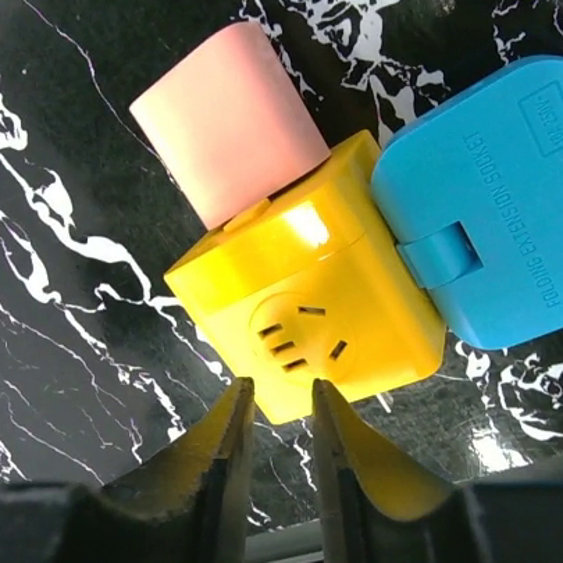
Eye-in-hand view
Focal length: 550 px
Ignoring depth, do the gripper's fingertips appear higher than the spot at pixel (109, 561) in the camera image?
Yes.
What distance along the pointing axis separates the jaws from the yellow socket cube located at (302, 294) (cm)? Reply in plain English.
The approach-axis offset between the TCP and the yellow socket cube located at (302, 294) is 1.6 cm.
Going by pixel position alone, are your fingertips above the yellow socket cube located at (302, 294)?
No.
